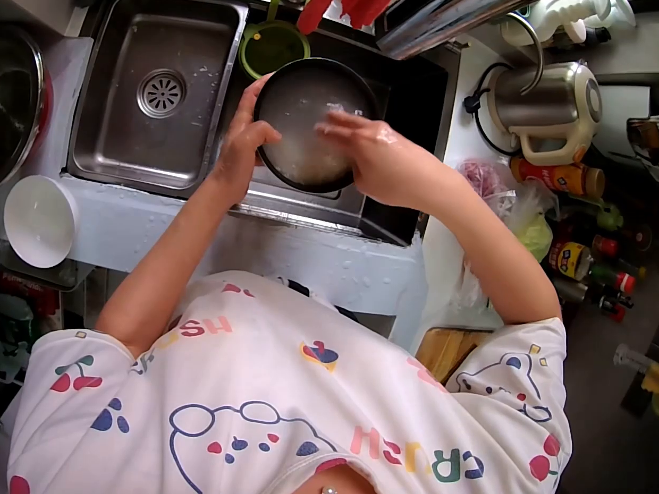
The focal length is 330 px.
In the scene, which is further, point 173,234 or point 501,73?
point 501,73

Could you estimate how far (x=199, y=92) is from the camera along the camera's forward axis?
510 mm

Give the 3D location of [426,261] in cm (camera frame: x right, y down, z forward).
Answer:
(19.1, 3.0, 62.3)

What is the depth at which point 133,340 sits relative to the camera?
1.008ft

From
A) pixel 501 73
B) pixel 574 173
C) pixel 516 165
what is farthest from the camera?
pixel 516 165

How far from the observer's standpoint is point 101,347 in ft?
0.782

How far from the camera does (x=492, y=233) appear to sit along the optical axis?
0.938ft

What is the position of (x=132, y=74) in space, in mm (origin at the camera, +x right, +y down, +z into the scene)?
(-357, -322, 466)

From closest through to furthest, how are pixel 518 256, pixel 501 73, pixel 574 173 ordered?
pixel 518 256 < pixel 574 173 < pixel 501 73

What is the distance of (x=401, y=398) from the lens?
0.256 m

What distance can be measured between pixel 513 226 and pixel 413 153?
392 mm

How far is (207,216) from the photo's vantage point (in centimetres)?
33.2

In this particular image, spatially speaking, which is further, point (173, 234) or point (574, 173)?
point (574, 173)

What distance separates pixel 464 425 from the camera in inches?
8.93

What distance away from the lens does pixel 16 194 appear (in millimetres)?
320

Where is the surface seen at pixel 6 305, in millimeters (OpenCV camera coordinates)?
(-864, 185, 554)

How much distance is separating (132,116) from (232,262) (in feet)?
1.109

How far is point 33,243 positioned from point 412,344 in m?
0.744

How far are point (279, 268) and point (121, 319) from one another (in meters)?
0.285

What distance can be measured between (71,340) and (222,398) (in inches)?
6.49

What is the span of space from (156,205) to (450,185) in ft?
1.351

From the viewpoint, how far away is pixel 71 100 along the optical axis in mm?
356

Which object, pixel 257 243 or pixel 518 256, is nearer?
pixel 518 256
